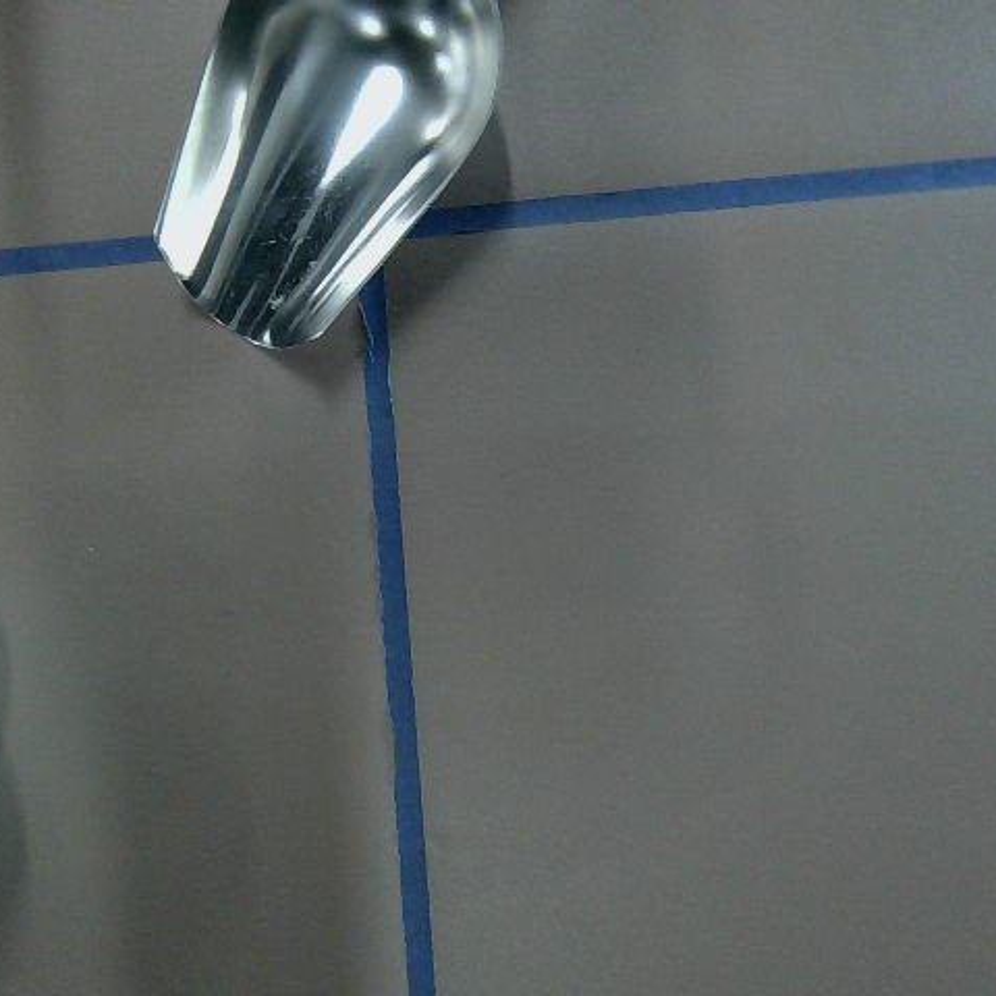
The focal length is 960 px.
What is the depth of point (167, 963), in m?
0.358
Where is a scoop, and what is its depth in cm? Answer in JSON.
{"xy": [341, 113], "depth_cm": 33.6}
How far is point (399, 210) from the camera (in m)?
0.330
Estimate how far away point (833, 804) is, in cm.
34.5
